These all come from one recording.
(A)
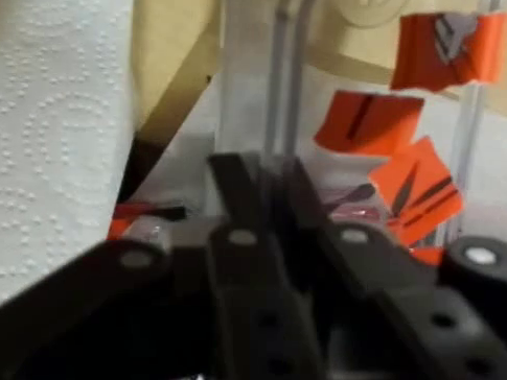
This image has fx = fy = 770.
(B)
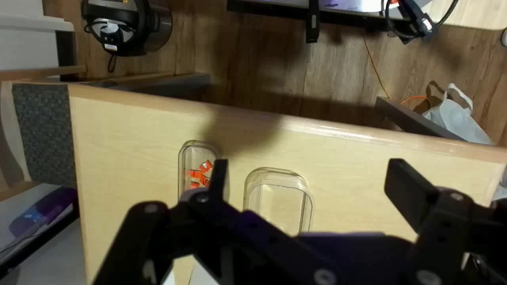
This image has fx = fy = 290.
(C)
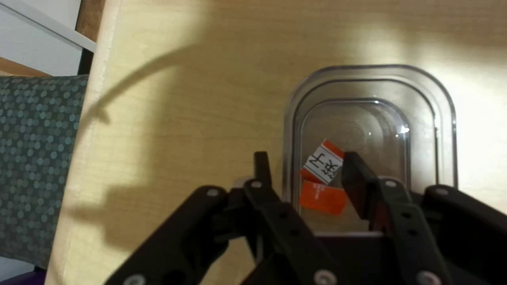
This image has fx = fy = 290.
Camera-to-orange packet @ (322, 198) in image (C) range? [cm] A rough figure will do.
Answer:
19
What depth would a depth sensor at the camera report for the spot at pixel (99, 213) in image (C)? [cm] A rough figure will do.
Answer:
22
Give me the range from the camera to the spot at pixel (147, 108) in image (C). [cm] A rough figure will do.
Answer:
23
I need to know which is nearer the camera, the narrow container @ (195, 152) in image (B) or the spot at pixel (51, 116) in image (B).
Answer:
narrow container @ (195, 152) in image (B)
